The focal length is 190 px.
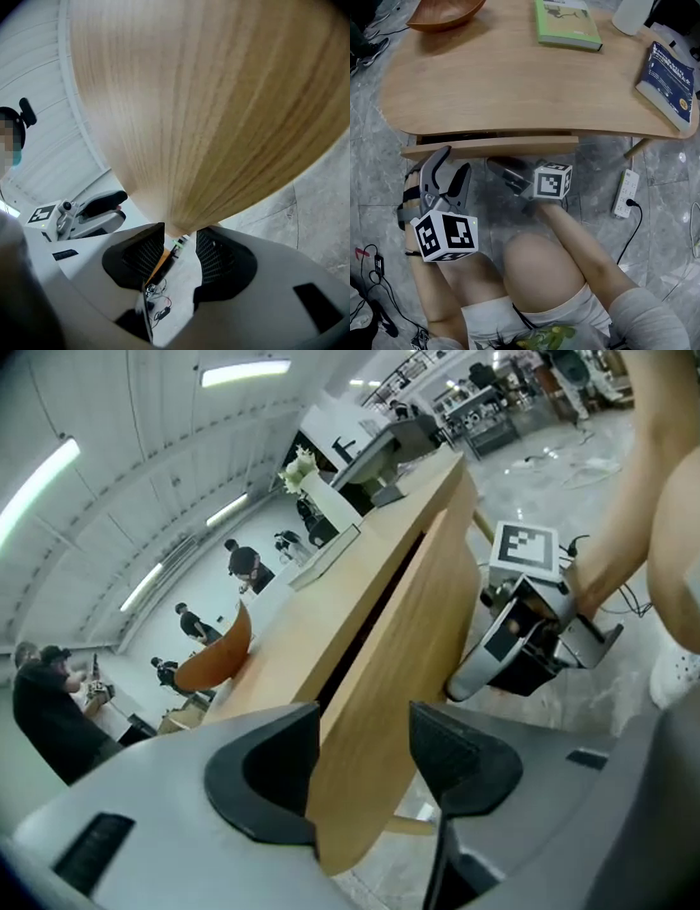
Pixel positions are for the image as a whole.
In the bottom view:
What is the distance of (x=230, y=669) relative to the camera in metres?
0.35

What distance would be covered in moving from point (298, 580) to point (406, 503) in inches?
11.99

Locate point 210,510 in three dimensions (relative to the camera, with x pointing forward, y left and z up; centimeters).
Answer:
(310.3, 298.2, 240.2)

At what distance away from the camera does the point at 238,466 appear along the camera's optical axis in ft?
9.15

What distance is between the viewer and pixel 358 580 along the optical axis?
0.19 m

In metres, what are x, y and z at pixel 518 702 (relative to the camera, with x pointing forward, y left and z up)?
(0.329, -0.372, -0.173)

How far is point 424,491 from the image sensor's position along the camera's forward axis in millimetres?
260

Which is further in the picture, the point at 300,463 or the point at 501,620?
the point at 300,463

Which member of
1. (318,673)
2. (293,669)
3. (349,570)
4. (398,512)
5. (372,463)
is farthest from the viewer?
(372,463)

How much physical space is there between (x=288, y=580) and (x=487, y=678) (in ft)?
5.81

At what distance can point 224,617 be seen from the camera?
4.33m

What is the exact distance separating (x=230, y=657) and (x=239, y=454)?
4.39m

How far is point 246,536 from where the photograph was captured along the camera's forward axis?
4227mm

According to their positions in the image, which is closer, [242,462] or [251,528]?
[242,462]

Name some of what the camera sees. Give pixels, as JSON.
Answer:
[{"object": "drawer panel", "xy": [399, 656]}]

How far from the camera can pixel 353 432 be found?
2.27 metres

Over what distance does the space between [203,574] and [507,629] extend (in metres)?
5.49

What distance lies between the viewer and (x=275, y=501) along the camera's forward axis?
4.45 meters
